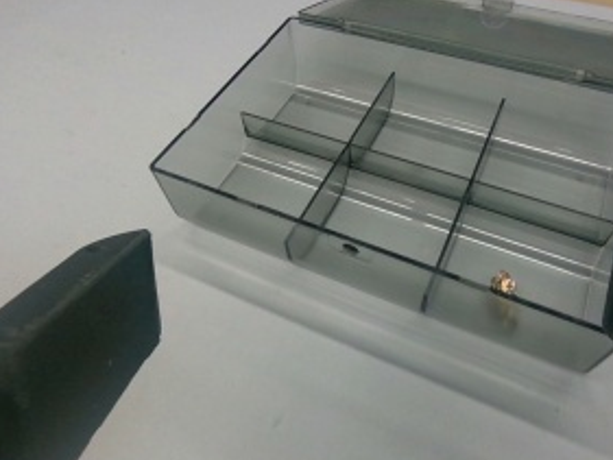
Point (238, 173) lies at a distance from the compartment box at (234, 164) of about 0.6 cm.
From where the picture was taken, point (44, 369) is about 6.4 cm away.
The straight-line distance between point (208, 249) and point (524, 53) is 22.8 cm.
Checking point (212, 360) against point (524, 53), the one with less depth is point (212, 360).
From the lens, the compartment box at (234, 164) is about 25.3 cm away.
